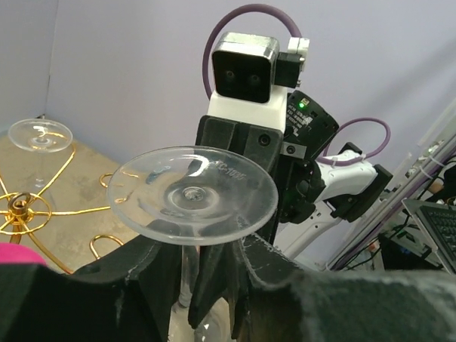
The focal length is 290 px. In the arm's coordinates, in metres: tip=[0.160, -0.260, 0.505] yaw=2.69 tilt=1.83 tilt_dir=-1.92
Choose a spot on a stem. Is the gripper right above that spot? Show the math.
Stem: pixel (190, 257)
Where the gripper would land: (202, 212)
Gap right in the picture ~ 0.001 m
Gap up in the picture ~ -0.012 m
Picture right, in the arm's axes = (cos(yaw), sin(yaw)) = (cos(2.69), sin(2.69)) = (-0.900, 0.436)
Picture up, in the arm's axes = (-sin(yaw), cos(yaw)) = (-0.436, -0.900)
Move = gap right * picture right + gap up * picture up = 0.001 * (-0.900, 0.436) + (-0.012) * (-0.436, -0.900) = (0.004, 0.011) m
Target = tip + move = (0.160, -0.260) + (0.004, 0.011) = (0.164, -0.249) m
Distance to move = sqrt(0.004**2 + 0.011**2) = 0.012 m
Lined up (within 0.02 m)? 0.012 < 0.02, so yes
